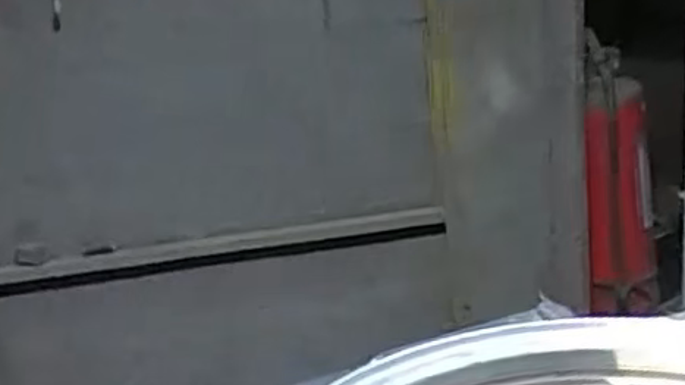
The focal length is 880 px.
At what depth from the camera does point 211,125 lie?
1.764 m

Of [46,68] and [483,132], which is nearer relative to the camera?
[46,68]

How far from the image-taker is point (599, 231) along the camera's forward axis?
1.866 m

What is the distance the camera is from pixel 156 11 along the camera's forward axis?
1.554 m

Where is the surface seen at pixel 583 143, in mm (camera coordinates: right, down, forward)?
(456, -93, 1692)

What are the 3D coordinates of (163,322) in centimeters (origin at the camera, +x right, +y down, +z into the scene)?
(-33.1, 24.0, 161.9)

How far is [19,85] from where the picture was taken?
1.591 meters

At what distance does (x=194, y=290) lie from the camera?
1.621 meters

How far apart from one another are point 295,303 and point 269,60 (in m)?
0.468

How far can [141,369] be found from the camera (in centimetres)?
163.6

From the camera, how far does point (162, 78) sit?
5.447 ft

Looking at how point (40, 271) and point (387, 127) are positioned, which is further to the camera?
point (387, 127)

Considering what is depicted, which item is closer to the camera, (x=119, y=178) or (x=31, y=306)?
(x=31, y=306)

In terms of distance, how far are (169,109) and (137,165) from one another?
0.138m

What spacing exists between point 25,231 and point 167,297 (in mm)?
377

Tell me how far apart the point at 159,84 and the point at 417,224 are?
55.5 cm

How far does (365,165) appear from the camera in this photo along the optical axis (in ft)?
6.014

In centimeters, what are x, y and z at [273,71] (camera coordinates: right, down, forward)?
(-13.5, -23.6, 171.2)

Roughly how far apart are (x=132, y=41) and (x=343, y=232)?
0.517 m

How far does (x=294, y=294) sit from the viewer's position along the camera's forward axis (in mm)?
1683

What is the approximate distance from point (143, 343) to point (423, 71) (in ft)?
2.415
